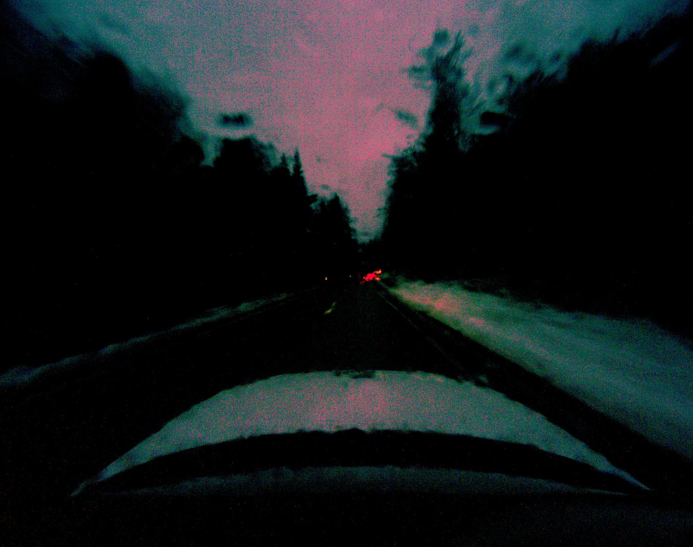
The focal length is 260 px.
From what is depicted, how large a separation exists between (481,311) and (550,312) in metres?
2.33

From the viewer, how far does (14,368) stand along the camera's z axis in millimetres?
4817

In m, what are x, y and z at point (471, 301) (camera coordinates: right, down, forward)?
(4.87, 1.17, 10.49)

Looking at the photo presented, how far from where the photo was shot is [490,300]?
9.83m

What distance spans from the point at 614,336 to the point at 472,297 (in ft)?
21.2

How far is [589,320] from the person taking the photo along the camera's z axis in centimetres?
570

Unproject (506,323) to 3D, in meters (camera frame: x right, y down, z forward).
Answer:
(4.12, 1.34, 6.90)

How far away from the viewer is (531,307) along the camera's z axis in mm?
7503

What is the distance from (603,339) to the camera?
4.75 meters

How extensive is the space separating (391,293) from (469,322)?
39.6 feet

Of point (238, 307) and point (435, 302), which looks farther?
point (238, 307)

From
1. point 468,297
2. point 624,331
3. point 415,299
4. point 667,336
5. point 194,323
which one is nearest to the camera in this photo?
point 667,336

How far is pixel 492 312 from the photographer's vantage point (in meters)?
8.26

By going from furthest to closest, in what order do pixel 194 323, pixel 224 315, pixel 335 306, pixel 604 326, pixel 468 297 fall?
pixel 335 306 → pixel 468 297 → pixel 224 315 → pixel 194 323 → pixel 604 326

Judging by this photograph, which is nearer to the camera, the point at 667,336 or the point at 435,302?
the point at 667,336

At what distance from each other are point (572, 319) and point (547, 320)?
45cm

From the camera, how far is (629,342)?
4.39m

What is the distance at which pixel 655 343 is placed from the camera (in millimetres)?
4156

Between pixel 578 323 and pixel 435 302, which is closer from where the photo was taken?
pixel 578 323

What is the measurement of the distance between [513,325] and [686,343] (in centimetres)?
283

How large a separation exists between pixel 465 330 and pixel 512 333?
3.16 feet

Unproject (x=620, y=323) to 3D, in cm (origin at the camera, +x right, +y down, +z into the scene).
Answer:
(538, 102, 518)

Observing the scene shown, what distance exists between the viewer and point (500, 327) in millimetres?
6358
